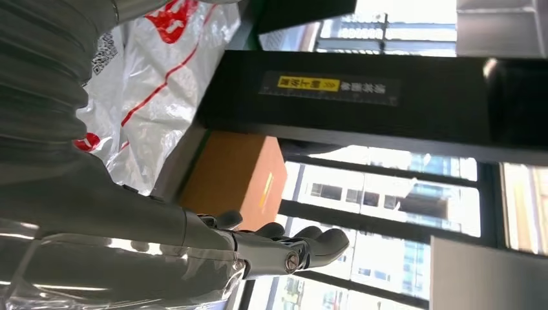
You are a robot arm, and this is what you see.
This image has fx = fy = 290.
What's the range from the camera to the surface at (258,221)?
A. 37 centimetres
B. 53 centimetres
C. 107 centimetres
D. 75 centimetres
B

